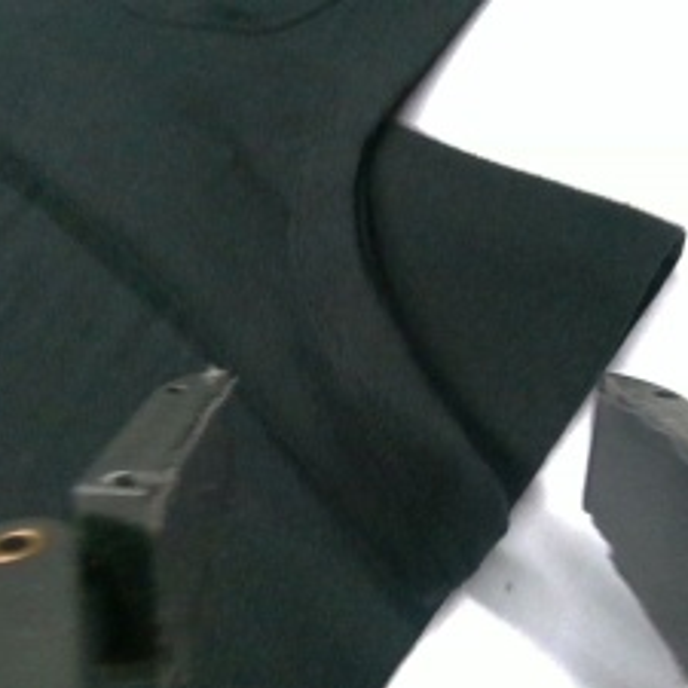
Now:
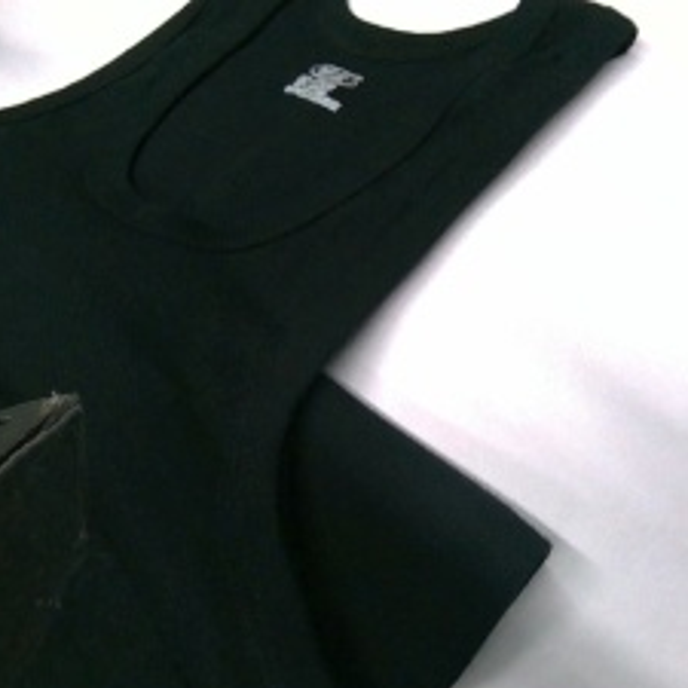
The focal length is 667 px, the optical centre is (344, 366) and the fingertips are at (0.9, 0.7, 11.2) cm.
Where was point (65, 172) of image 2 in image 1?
out of view
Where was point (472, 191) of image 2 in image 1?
out of view
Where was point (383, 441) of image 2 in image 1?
[468, 170]
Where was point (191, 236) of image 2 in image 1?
[232, 18]
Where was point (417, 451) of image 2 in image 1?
[509, 174]
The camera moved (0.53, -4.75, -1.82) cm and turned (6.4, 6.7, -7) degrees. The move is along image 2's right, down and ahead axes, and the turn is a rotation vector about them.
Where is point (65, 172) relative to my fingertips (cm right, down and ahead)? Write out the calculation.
Same point in image 1: out of view, so can't triangulate
Estimated depth: about 28.3 cm
Right of the camera = (x - centre x) * depth / focal length = (65 - 344) * 28.3 / 667 = -11.8 cm
Down from the camera = (y - centre y) * depth / focal length = (172 - 366) * 28.3 / 667 = -8.2 cm
From the fingertips = (right, down, depth) - fingertips = (-11.8, -8.2, 28.3) - (0.9, 0.7, 11.2) = (-12.7, -8.9, 17.1) cm
Between the fingers? no
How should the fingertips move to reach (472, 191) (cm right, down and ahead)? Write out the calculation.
Same point in image 1: out of view, so can't triangulate
Estimated depth: about 22.6 cm
Right of the camera = (x - centre x) * depth / focal length = (472 - 344) * 22.6 / 667 = 4.3 cm
Down from the camera = (y - centre y) * depth / focal length = (191 - 366) * 22.6 / 667 = -5.9 cm
From the fingertips = (right, down, depth) - fingertips = (4.3, -5.9, 22.6) - (0.9, 0.7, 11.2) = (3.4, -6.6, 11.4) cm
Between the fingers? no
